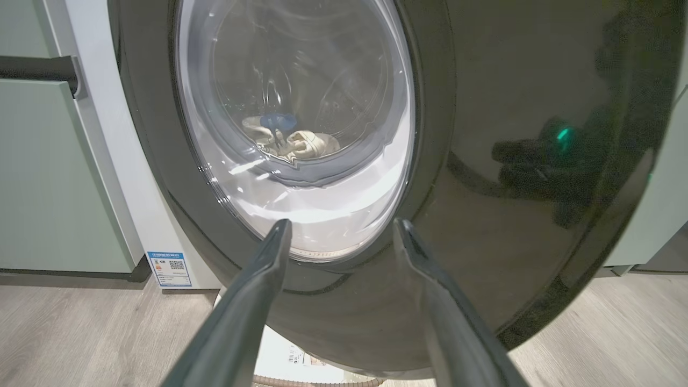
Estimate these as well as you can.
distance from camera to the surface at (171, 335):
21.4 inches.
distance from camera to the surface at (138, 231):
19.2 inches.
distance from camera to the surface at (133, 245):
20.9 inches.
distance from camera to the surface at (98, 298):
23.4 inches.
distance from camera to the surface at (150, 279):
25.5 inches.
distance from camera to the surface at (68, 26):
12.4 inches.
